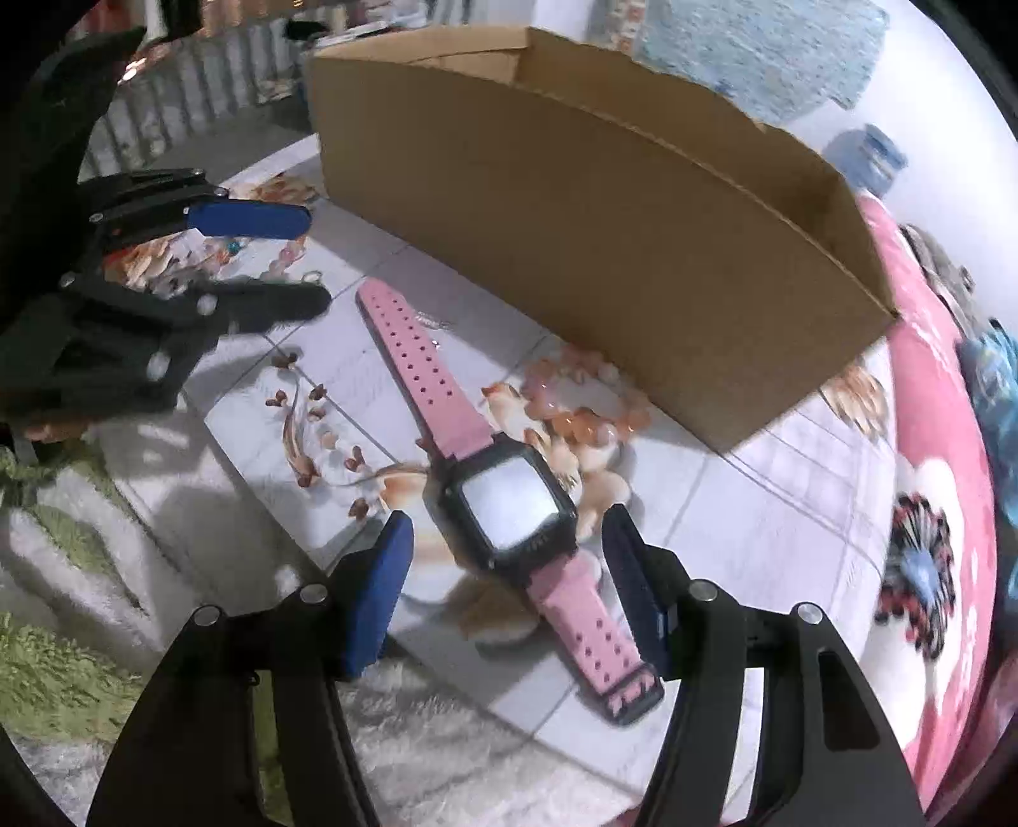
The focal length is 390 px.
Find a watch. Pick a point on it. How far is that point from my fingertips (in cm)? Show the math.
Where the fingertips would meet: pixel (506, 528), depth ≈ 12.9 cm
Watch: pixel (514, 515), depth ≈ 15.0 cm
Ahead = object depth − fingertip depth = 15.0 − 12.9 = 2.1 cm
Right of the fingertips ≈ 0.3 cm
Down from the fingertips ≈ 0.0 cm
Straight-line distance = √(ahead² + right² + down²) = √(2.1² + 0.3² + 0.0²) = 2.1 cm
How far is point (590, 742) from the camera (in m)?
0.110
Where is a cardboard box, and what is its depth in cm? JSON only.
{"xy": [673, 233], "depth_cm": 12.1}
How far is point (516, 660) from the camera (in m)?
0.128
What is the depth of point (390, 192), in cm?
18.9
